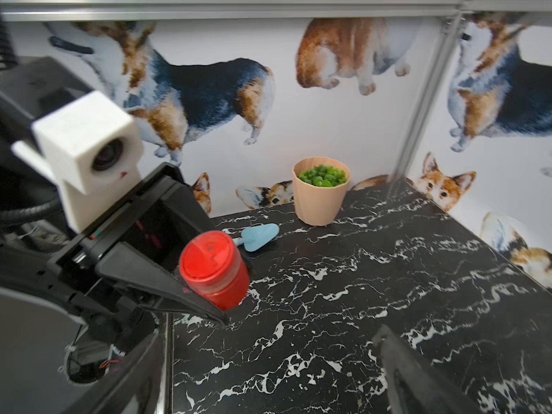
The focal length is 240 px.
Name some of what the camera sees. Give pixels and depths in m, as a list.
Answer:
- light blue plastic scoop (259, 235): 0.544 m

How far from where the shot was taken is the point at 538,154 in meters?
0.48

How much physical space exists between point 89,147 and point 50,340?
1.545 feet

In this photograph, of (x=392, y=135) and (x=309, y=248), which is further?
(x=392, y=135)

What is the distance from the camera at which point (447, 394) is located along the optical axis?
6.6 centimetres

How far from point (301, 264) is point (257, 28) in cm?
45.0

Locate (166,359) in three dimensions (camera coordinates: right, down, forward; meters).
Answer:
(-0.172, 0.224, 0.365)

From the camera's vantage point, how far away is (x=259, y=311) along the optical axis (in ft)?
1.40

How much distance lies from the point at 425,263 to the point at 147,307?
53.6 centimetres

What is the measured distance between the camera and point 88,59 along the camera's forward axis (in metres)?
0.42

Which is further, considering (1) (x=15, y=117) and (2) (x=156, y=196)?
(2) (x=156, y=196)

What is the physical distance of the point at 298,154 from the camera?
644 millimetres

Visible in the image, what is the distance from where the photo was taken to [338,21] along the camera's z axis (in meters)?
0.50

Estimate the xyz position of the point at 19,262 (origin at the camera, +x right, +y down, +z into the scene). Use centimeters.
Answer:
(-33.2, 6.6, 29.9)

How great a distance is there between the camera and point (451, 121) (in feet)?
2.00

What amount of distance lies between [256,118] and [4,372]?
600mm

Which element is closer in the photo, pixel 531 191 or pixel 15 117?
pixel 15 117

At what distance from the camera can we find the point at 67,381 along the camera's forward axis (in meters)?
0.34
